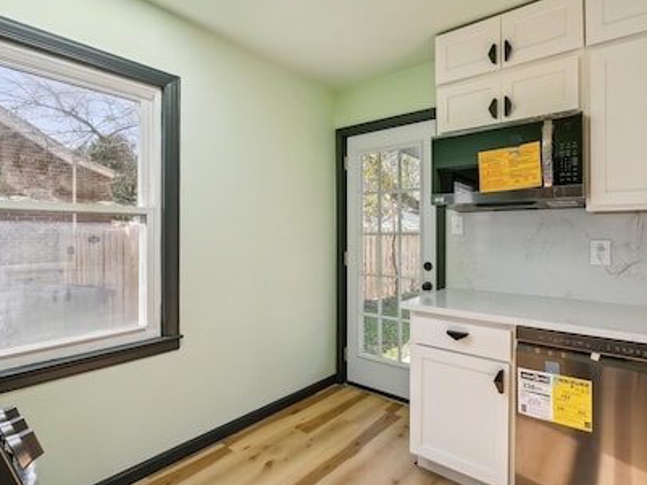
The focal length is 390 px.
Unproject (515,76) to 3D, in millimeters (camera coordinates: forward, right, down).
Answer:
(1833, 998, -861)

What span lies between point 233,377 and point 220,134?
151 centimetres

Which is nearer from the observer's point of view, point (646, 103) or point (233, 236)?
point (646, 103)

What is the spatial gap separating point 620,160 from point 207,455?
2.62 metres

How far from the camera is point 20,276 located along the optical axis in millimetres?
1836

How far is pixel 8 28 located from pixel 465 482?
9.39 ft

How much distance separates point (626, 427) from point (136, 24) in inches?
112

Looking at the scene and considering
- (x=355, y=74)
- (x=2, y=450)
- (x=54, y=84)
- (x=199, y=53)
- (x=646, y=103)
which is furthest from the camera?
(x=355, y=74)

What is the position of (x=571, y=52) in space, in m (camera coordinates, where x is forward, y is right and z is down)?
(1.65, 1.19, -0.91)

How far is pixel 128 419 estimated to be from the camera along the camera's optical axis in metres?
2.10

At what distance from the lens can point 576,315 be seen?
5.27 ft

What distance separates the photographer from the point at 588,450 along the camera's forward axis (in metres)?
1.45

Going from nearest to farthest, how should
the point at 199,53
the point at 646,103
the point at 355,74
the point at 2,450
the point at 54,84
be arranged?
1. the point at 2,450
2. the point at 646,103
3. the point at 54,84
4. the point at 199,53
5. the point at 355,74

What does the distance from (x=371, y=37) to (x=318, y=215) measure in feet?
4.41

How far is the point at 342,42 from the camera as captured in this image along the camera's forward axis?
2339 mm

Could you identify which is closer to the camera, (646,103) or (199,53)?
(646,103)

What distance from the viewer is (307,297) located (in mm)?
3016

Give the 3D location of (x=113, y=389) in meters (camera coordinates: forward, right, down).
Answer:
(2.05, -0.98, 0.70)

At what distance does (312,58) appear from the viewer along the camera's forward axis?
102 inches

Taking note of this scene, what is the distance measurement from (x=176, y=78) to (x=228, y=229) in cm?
90

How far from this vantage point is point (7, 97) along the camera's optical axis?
177 cm

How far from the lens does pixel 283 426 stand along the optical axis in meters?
2.60

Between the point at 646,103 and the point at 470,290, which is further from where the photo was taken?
the point at 470,290
